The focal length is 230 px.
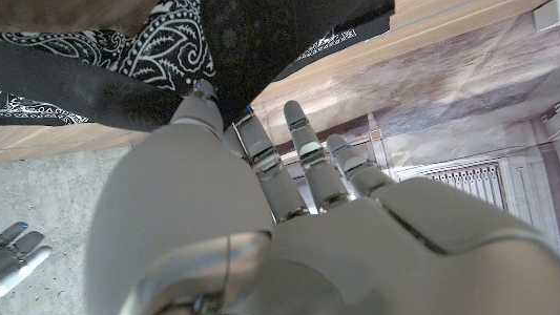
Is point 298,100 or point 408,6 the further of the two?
point 298,100

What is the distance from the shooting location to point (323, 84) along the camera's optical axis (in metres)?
0.73

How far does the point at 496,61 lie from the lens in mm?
590

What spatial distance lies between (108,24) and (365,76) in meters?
0.64

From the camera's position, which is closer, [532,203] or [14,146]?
[14,146]

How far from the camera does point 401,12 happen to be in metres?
0.35

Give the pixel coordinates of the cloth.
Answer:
[241, 38]

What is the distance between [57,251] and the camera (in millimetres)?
690

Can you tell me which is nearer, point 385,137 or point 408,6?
point 408,6

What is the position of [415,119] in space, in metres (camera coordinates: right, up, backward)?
(0.344, 0.090, -0.641)

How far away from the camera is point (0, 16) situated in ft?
0.45

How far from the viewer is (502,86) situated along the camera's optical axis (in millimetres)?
586

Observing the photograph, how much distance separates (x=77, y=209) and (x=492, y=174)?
123.0cm

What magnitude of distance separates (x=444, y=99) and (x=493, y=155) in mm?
157

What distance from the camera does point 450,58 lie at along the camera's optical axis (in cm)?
61.7

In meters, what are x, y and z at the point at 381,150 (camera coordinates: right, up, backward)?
(0.274, 0.017, -0.670)

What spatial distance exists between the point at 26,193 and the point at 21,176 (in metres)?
0.05

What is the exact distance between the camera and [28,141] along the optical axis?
448 millimetres
